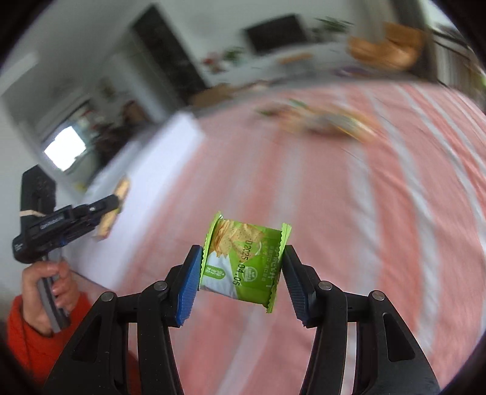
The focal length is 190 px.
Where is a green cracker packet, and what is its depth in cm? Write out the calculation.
Location: (244, 261)
Edge pixels: (203, 251), (280, 269)
Size in the image = √((280 - 203)² + (269 - 251)²) = 79 px
True size ≈ 4.4 cm
Depth = focal length × true size / size in the image = 190 × 4.4 / 79 = 10.6 cm
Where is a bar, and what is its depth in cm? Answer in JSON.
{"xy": [106, 224], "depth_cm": 23.2}
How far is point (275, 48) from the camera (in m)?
1.984
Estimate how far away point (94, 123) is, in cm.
365.7
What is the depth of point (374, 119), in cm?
27.2
